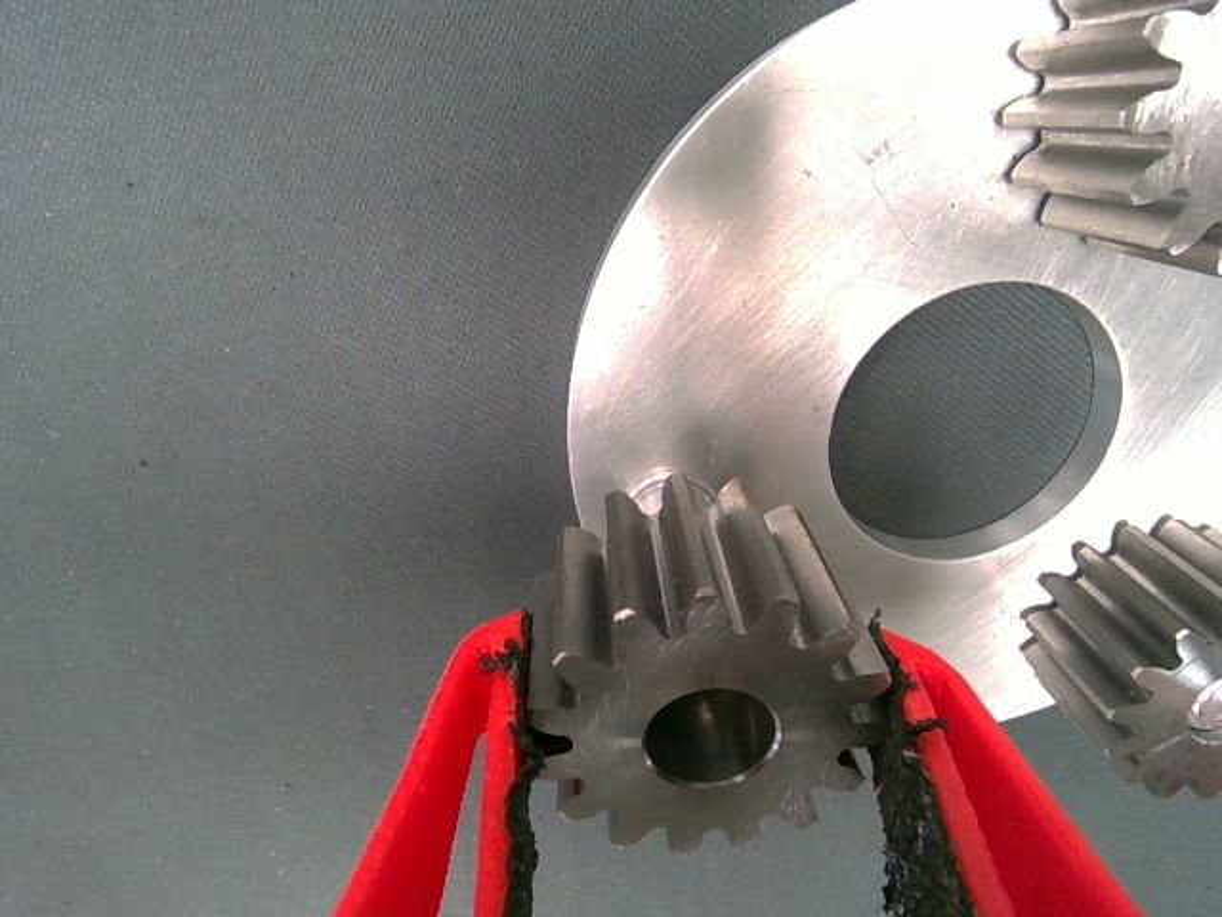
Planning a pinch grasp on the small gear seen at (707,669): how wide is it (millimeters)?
36 mm
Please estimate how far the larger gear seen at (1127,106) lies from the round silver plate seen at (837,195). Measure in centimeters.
3.5 cm
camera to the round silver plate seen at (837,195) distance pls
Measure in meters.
0.106 m
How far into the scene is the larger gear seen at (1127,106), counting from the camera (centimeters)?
8.1 cm
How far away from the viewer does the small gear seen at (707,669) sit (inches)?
3.1 in
